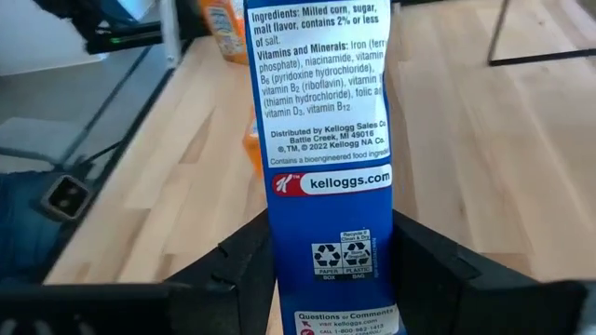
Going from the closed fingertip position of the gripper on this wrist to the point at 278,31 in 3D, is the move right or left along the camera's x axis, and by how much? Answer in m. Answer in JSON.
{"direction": "left", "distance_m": 0.017}

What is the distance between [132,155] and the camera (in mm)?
443

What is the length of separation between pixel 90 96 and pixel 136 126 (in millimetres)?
2374

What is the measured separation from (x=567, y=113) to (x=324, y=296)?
0.389 m

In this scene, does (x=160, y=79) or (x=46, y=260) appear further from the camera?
(x=160, y=79)

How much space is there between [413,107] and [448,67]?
3.74 inches

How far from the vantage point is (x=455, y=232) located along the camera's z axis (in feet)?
0.910

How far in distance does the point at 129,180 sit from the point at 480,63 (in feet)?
1.665

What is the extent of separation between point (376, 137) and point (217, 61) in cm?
54.9

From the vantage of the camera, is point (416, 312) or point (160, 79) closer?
point (416, 312)

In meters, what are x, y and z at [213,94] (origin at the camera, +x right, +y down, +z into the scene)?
(-0.150, -0.122, 0.500)

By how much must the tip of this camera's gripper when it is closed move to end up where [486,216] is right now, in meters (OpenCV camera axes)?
(0.160, 0.027, 0.171)

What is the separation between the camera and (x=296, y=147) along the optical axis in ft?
0.271

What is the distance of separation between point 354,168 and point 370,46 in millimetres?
32

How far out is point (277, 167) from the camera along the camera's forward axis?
0.084 meters

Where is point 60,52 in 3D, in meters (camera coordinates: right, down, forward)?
(-2.200, -1.041, 2.696)

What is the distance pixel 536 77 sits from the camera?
1.233ft

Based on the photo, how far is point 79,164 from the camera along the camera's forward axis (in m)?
0.396

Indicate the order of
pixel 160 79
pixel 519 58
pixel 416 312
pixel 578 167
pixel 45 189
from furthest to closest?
pixel 160 79
pixel 519 58
pixel 45 189
pixel 578 167
pixel 416 312

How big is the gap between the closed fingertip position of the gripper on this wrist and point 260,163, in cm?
15.5

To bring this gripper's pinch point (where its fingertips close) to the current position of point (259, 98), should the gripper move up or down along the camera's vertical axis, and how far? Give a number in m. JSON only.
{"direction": "up", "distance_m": 0.037}

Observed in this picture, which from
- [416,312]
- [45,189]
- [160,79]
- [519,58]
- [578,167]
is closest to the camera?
[416,312]

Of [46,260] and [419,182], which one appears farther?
[46,260]

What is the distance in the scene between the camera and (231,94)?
0.490 metres

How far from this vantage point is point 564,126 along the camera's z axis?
32.4 centimetres

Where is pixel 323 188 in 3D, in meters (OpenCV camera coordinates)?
(0.005, 0.006, 0.084)

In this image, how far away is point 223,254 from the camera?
7.1 cm
